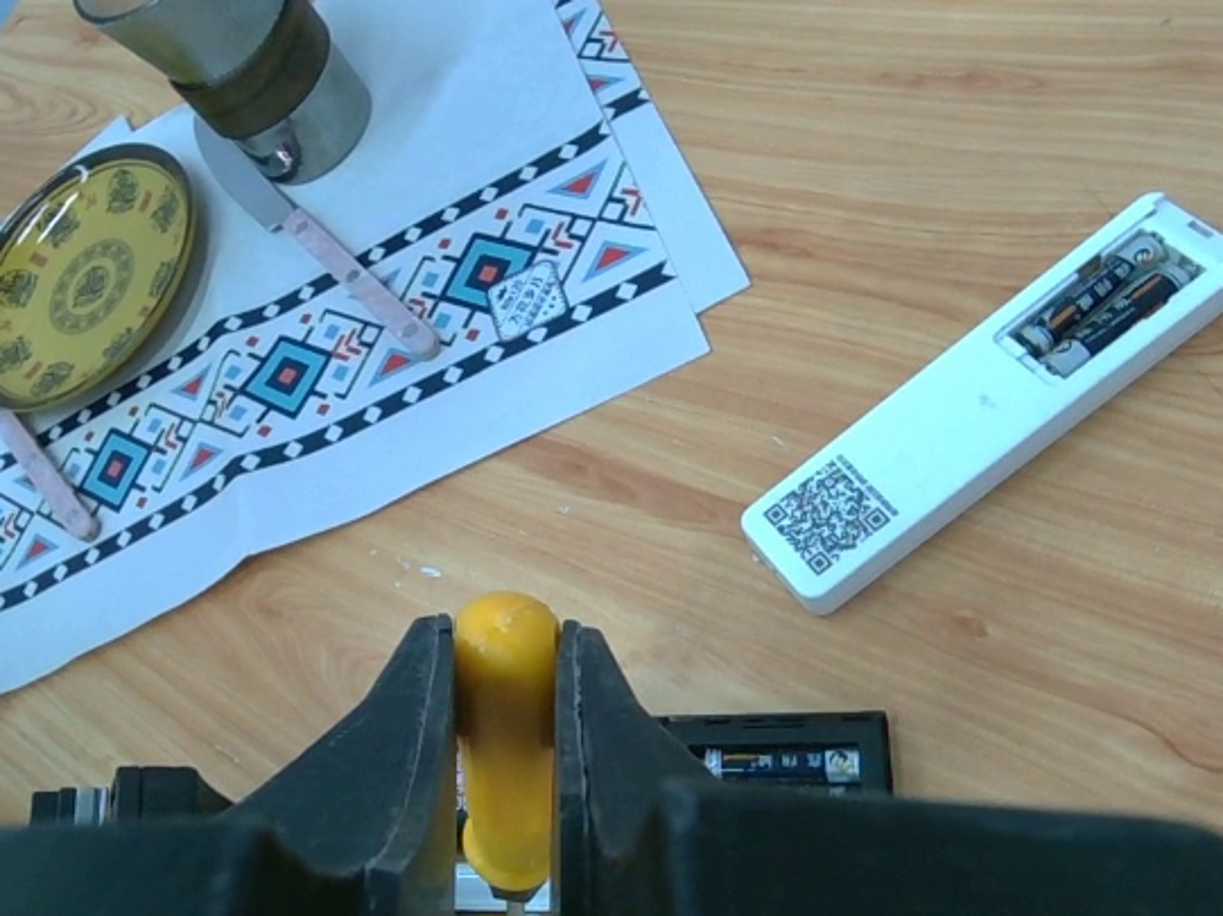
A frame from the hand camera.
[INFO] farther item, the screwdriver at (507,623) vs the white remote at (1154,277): The white remote.
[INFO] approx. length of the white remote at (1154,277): 149mm.
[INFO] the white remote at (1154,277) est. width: 37mm.
